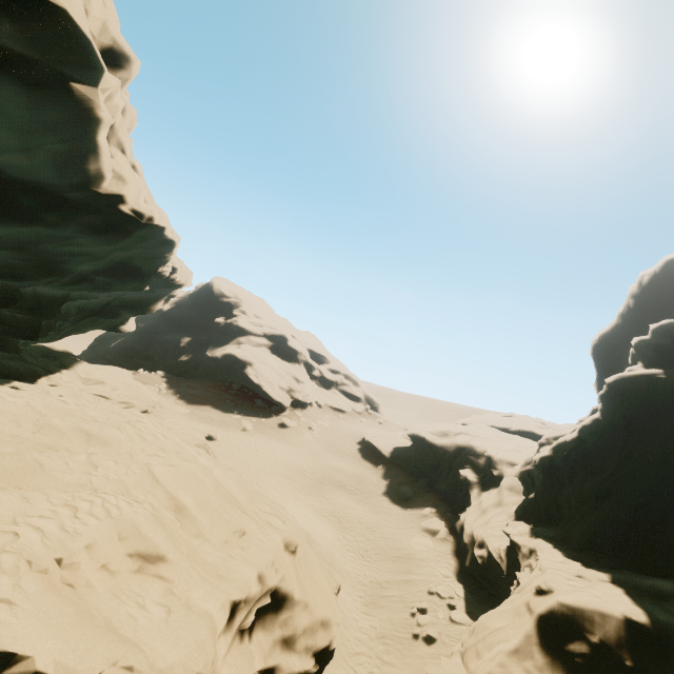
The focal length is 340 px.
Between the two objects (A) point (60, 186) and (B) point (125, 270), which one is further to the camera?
(B) point (125, 270)

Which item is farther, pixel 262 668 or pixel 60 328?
pixel 60 328

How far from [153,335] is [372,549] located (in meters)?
51.4

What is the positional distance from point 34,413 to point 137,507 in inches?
199

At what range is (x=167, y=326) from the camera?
60812mm

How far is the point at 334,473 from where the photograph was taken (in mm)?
34375

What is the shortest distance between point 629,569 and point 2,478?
17.9m

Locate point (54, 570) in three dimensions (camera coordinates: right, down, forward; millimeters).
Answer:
(-4195, 3461, 5000)

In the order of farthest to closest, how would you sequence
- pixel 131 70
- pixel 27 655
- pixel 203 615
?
1. pixel 131 70
2. pixel 203 615
3. pixel 27 655

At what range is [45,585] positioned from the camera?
472cm

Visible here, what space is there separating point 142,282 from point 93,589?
13.2 m

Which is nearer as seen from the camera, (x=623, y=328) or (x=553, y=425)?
(x=623, y=328)

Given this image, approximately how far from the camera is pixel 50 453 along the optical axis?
7.69 meters

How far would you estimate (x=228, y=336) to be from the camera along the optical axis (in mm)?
57750

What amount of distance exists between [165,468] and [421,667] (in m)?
14.9

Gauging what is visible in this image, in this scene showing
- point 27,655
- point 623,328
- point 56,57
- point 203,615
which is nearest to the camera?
point 27,655

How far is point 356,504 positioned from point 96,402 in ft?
79.4

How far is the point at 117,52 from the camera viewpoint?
25.7 feet

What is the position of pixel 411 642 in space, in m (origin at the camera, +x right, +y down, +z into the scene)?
(3.50, 14.43, 15.90)

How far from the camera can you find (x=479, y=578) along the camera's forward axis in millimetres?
20859

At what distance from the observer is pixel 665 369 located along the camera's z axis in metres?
13.8

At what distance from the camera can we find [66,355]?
2361 cm

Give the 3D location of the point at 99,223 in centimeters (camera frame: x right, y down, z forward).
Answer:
(-648, -309, 920)
